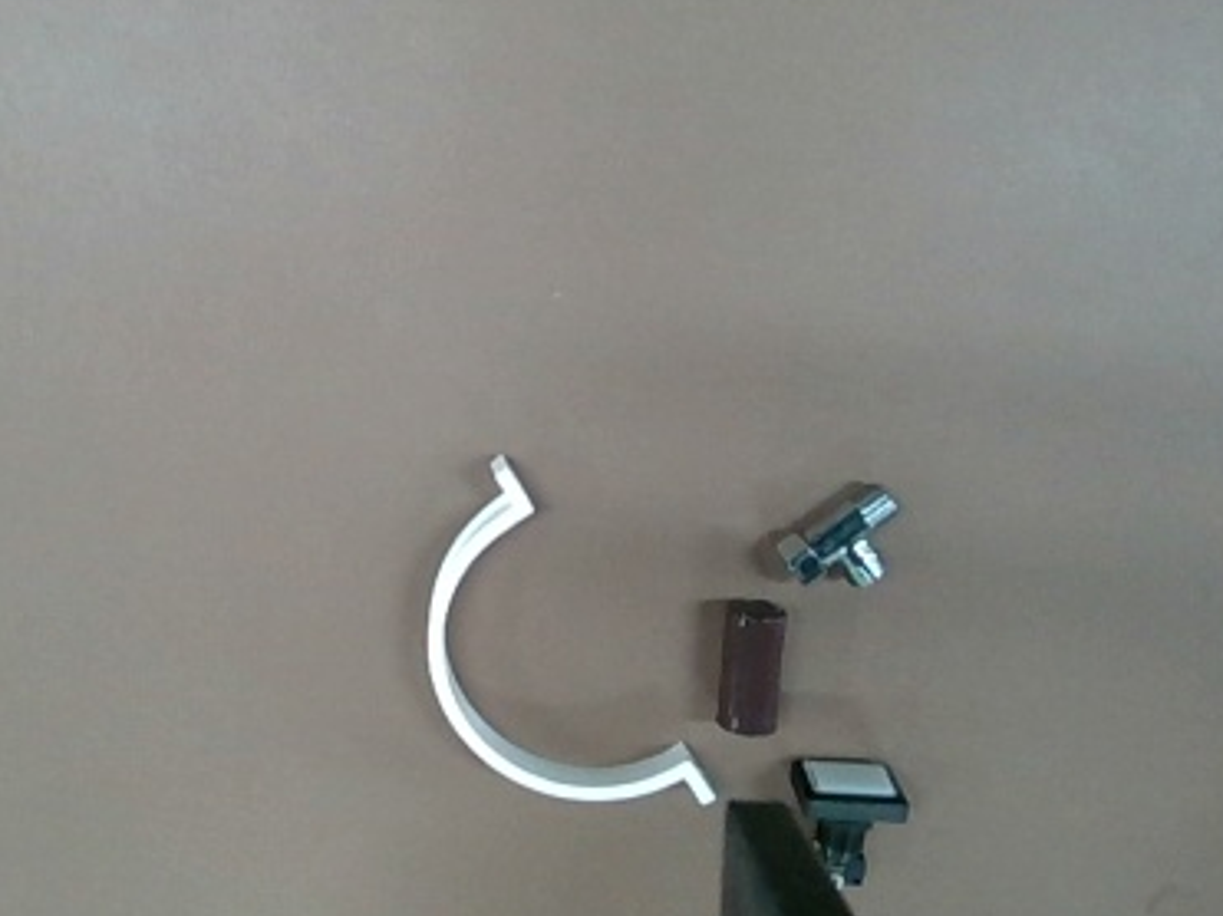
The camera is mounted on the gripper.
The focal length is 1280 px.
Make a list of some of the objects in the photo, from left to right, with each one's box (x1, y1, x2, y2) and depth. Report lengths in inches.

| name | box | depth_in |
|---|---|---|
| white curved plastic part | [429, 455, 719, 807] | 24.9 |
| dark brown cylinder | [715, 600, 788, 735] | 24.1 |
| silver metal fitting | [775, 481, 900, 587] | 24.0 |

